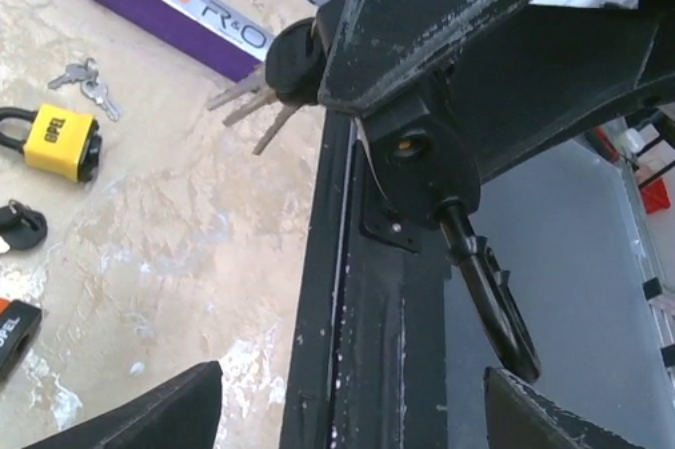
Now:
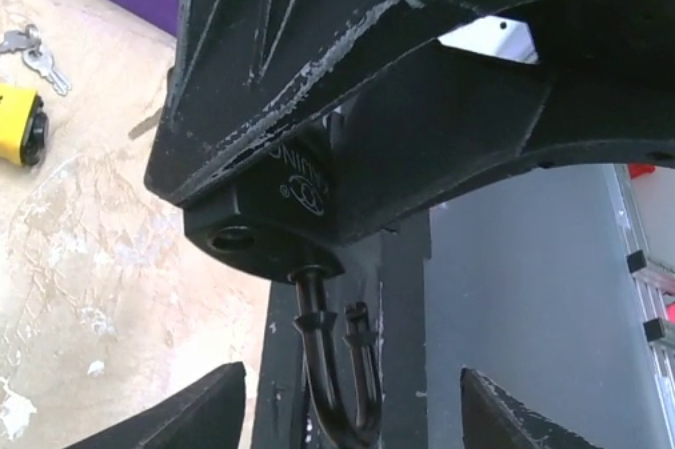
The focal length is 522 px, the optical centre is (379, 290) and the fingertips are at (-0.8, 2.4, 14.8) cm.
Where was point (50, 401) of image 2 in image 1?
[95, 397]
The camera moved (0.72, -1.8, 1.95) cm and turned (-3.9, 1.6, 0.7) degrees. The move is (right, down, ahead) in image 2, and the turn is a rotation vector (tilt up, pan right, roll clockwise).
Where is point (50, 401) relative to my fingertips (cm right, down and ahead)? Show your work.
In image 1: (95, 397)
Lens distortion: small
With the camera's turn undone = (95, 397) rotated by (3.9, -1.6, -0.7) degrees = (80, 365)
Shift in y = 365 - 401 = -36 px
Pixels from centre = 365 - 290 = 75 px
Depth = (focal length * move down - pixels from centre * move ahead) / shift = (522 * (-1.8) - 75 * 1.95) / (-36) = (-939.6 - 146.25) / (-36) = -1085.85 / (-36) = 30.2 cm
Right of the camera ≈ -19.3 cm
Down from the camera ≈ 6.5 cm
From the fingertips = (right, down, depth) - fingertips = (-19.3, 6.5, 30.2) - (-0.8, 2.4, 14.8) = (-18.5, 4.1, 15.4) cm
Between the fingers? no
